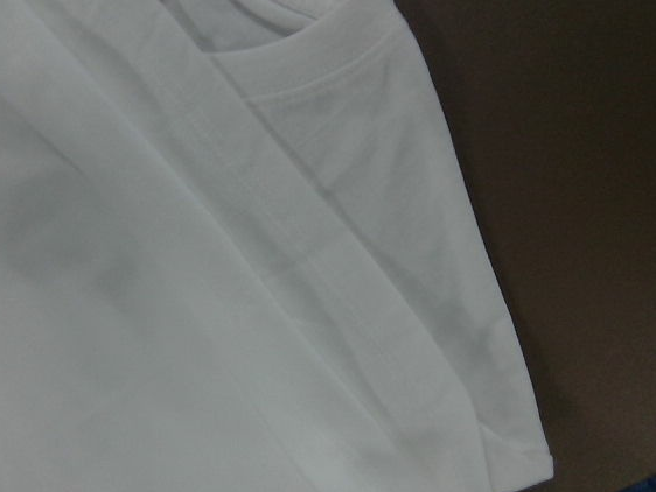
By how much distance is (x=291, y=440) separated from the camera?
24.1 centimetres

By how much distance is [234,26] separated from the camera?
0.23m

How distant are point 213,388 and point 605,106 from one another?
0.20 meters

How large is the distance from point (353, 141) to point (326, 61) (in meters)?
0.04

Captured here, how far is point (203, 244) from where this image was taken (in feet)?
0.79

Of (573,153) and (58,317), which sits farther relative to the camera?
(58,317)

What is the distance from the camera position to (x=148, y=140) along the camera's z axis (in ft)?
0.79

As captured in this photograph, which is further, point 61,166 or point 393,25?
point 61,166

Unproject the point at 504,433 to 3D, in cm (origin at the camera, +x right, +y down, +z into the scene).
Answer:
(7.2, 7.7, 22.2)

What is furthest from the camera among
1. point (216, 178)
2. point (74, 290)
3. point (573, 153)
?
point (74, 290)

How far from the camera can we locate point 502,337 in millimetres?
219

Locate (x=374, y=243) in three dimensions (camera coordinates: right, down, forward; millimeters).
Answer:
(19, -1, 225)

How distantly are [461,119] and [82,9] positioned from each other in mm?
171

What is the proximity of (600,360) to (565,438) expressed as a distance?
0.04 metres

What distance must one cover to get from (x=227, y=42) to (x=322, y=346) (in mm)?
136

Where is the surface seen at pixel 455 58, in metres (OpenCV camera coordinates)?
(0.050, -0.074, 0.212)

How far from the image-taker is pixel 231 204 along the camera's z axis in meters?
0.23

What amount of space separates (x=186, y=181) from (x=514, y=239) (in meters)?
0.14

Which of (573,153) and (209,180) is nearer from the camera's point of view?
(573,153)

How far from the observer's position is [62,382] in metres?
0.26

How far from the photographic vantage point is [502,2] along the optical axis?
20.7cm

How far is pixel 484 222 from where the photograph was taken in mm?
217

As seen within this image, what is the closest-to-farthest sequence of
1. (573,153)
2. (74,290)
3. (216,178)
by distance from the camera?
(573,153) < (216,178) < (74,290)
